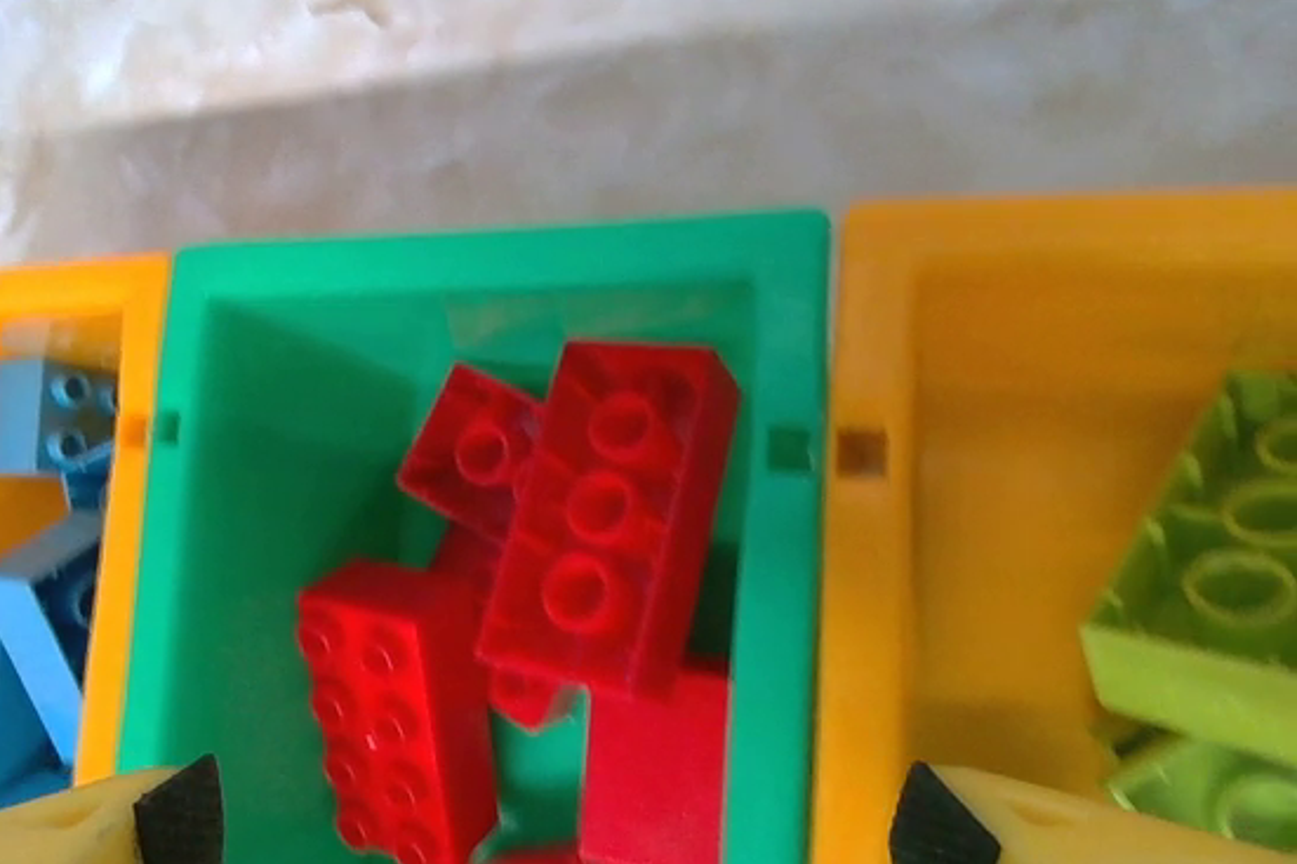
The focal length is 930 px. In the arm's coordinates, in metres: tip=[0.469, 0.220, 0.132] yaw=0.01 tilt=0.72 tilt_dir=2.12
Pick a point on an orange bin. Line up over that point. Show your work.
Orange bin: pixel (1036, 347)
Where the gripper would land: (736, 719)
Gap right in the image ~ 0.053 m
Gap up in the image ~ 0.063 m
Image right, in the arm's axes = (cos(yaw), sin(yaw)) = (cos(0.01), sin(0.01)) = (1.000, 0.010)
Image up, in the arm's axes = (-sin(yaw), cos(yaw)) = (-0.010, 1.000)
Move = gap right * image right + gap up * image up = 0.053 * (1.000, 0.010) + 0.063 * (-0.010, 1.000) = (0.052, 0.064) m
Target = tip + move = (0.469, 0.220) + (0.052, 0.064) = (0.521, 0.284) m
Length of the move = sqrt(0.052**2 + 0.064**2) = 0.082 m
Lined up to begin with (within 0.02 m)? 0.082 >= 0.02, so no
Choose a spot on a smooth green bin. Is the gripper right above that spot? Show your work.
Smooth green bin: pixel (309, 354)
Where the gripper would land: (736, 719)
Gap right in the image ~ -0.084 m
Gap up in the image ~ 0.074 m
Image right, in the arm's axes = (cos(yaw), sin(yaw)) = (cos(0.01), sin(0.01)) = (1.000, 0.010)
Image up, in the arm's axes = (-sin(yaw), cos(yaw)) = (-0.010, 1.000)
Move = gap right * image right + gap up * image up = -0.084 * (1.000, 0.010) + 0.074 * (-0.010, 1.000) = (-0.085, 0.073) m
Target = tip + move = (0.469, 0.220) + (-0.085, 0.073) = (0.384, 0.293) m
Length of the move = sqrt((-0.085)**2 + 0.073**2) = 0.112 m
Lined up (within 0.02 m)? 0.112 >= 0.02, so no
